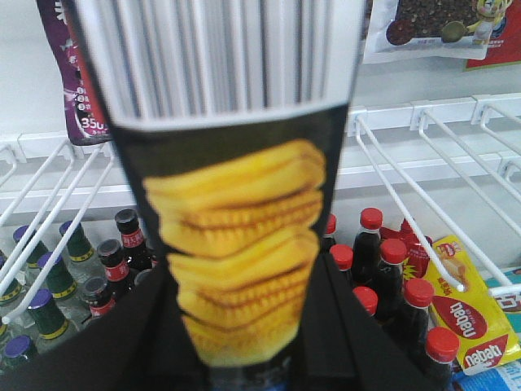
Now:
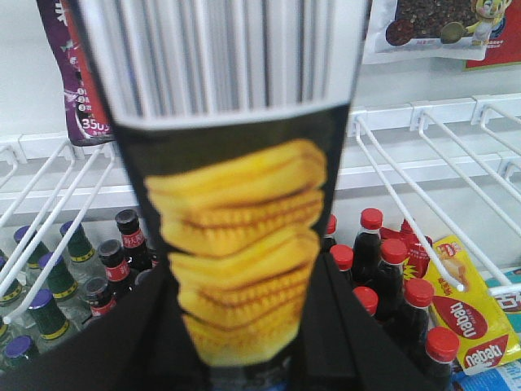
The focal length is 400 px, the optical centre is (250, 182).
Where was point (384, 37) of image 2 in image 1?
[385, 36]
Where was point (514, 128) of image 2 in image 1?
[513, 127]
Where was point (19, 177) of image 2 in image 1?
[18, 177]
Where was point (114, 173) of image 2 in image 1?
[113, 173]
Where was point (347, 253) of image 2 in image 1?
[346, 253]
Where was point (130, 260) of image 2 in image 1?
[130, 259]
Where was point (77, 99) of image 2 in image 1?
[77, 98]
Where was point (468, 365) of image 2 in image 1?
[468, 365]
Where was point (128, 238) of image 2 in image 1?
[127, 237]
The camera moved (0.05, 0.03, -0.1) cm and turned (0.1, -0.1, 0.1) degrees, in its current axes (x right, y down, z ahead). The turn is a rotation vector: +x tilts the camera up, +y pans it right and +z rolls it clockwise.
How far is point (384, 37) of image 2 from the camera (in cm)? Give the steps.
Match in image 1: (385, 36)
Lens distortion: small
Without the rotation = (385, 36) rotated by (-0.1, 0.1, -0.1) degrees = (385, 36)
Parallax in x = 385 - 384 = 1 px, too small to triangulate
Estimated depth: about 41.5 cm
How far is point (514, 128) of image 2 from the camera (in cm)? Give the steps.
Match in image 1: (513, 127)
Lens distortion: small
Without the rotation = (513, 127) rotated by (-0.1, 0.1, -0.1) degrees = (514, 127)
Parallax in y = 127 - 128 = -1 px, too small to triangulate
Estimated depth: about 59.1 cm
